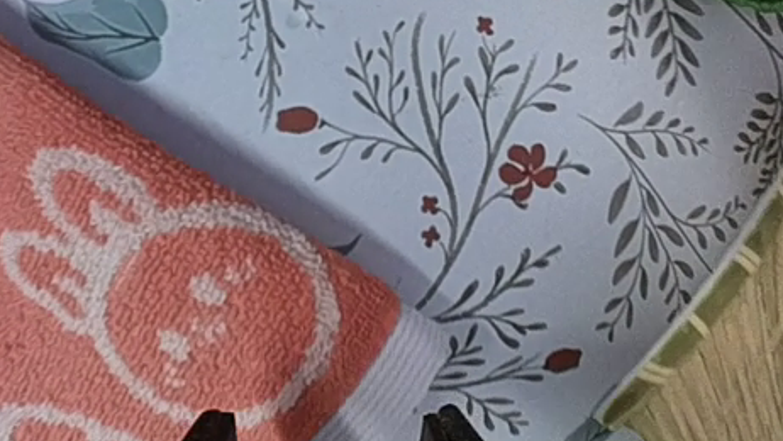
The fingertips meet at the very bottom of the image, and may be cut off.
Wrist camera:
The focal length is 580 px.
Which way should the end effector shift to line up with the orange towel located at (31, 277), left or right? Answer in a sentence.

Horizontally, the orange towel located at (31, 277) is offset from the gripper to the left.

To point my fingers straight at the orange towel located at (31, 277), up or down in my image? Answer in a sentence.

In image space, the end effector points at the orange towel located at (31, 277) after moving up.

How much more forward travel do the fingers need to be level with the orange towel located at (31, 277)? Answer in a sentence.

The along-axis distance from the fingertips to the orange towel located at (31, 277) works out to 24 mm.

